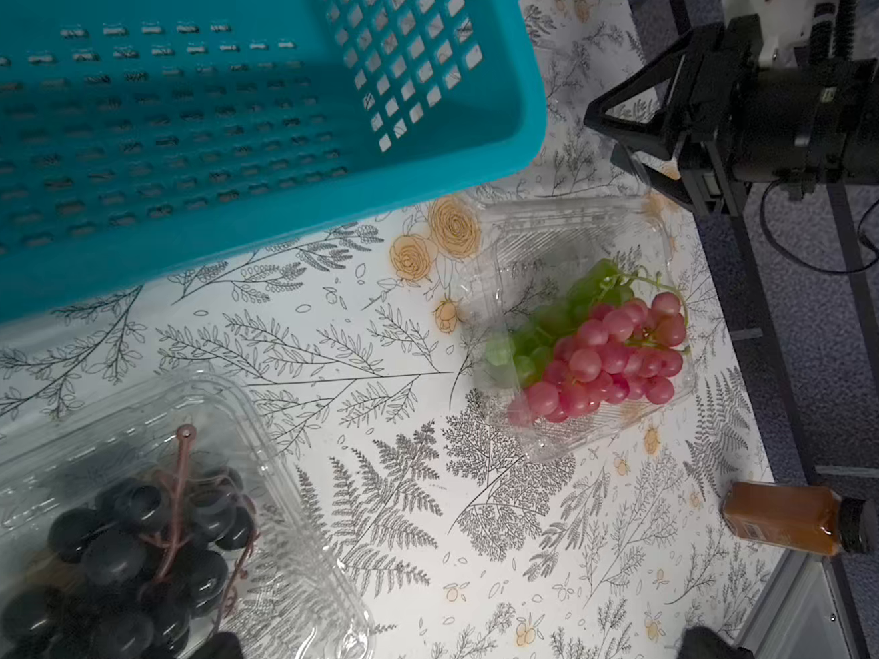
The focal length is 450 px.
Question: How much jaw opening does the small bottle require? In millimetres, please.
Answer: about 52 mm

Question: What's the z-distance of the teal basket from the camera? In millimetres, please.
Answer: about 185 mm

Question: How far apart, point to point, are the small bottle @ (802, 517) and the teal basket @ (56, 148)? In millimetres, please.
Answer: about 540 mm

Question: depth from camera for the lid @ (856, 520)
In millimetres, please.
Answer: about 361 mm

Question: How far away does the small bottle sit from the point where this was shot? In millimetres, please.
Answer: about 386 mm

